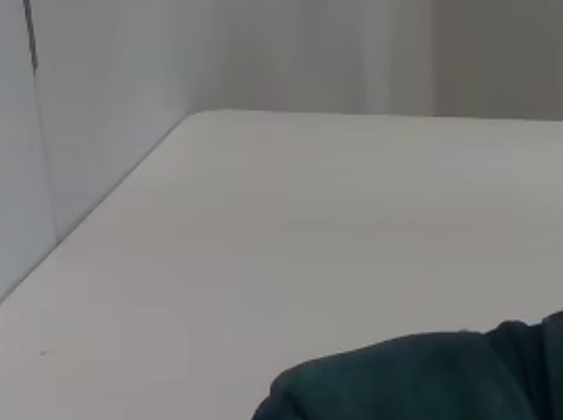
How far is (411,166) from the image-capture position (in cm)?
82.1

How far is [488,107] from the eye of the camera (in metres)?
1.709

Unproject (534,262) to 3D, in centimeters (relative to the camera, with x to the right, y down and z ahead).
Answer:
(13.1, 2.7, 69.3)

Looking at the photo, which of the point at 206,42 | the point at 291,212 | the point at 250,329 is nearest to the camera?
the point at 250,329

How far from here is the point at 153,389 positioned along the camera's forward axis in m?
0.580

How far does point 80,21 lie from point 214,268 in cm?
15.4

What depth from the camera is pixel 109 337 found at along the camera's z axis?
620 mm

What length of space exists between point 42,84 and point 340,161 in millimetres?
241

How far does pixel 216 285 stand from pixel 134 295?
44 mm

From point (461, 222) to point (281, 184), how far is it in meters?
0.114

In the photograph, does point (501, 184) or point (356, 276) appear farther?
point (501, 184)

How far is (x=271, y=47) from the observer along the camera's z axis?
1.023 m

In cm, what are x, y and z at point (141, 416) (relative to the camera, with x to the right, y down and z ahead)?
(-6.1, 9.0, 56.1)

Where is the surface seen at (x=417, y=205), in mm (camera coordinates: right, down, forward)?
(79, -3, 765)

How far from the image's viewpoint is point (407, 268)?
0.690 meters

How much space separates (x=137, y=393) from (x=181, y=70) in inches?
12.47

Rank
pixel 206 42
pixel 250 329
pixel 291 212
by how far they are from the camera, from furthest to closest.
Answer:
pixel 206 42
pixel 291 212
pixel 250 329

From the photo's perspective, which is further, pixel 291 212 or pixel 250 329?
pixel 291 212

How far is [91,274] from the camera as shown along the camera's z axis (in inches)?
26.57

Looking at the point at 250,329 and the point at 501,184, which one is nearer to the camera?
the point at 250,329

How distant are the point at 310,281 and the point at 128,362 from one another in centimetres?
12.0

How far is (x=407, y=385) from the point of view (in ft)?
0.667

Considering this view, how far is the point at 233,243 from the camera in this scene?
0.716 metres
